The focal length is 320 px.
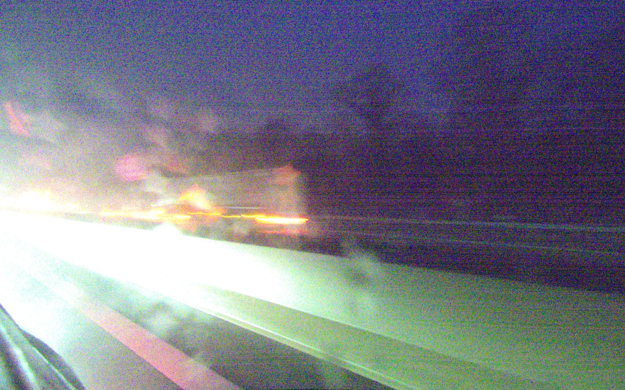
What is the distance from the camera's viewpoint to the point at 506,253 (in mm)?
3713

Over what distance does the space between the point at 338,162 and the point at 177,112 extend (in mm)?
39634

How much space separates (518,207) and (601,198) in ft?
19.7

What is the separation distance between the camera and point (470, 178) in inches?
1439

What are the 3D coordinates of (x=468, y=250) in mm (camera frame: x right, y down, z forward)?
(1949, 662, 3923)

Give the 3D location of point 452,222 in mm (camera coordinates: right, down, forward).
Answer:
(12385, 2365, 27673)

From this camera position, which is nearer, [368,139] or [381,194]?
[381,194]

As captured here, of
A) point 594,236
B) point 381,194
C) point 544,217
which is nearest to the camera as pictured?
point 594,236

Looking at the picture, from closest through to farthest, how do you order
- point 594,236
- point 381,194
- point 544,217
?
point 594,236, point 544,217, point 381,194

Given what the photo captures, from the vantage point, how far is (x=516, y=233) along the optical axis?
2465 centimetres

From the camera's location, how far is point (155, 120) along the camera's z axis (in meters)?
1.71

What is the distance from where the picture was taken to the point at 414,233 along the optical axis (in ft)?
14.4

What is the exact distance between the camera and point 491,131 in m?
43.2

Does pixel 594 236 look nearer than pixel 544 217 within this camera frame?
Yes

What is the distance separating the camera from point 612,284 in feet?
7.48

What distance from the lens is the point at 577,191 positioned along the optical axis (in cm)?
2827

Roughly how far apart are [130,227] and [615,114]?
114 ft

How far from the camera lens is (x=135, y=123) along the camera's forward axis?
1596 millimetres

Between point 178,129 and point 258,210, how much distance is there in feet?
68.1

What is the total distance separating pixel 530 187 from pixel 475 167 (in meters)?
6.51

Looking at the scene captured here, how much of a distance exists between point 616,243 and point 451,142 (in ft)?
63.3

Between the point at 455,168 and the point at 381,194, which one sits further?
the point at 381,194

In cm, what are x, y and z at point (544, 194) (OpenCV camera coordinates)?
(2169, 4, 2975)
